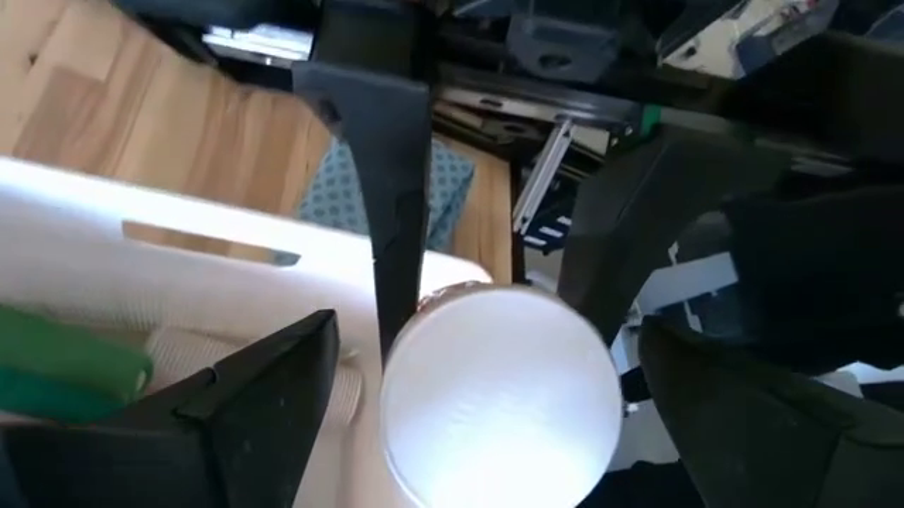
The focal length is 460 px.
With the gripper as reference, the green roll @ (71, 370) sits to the left.
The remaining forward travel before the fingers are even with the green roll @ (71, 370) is 14.0 cm.
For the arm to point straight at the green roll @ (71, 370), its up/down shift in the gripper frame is 10.4 cm down.
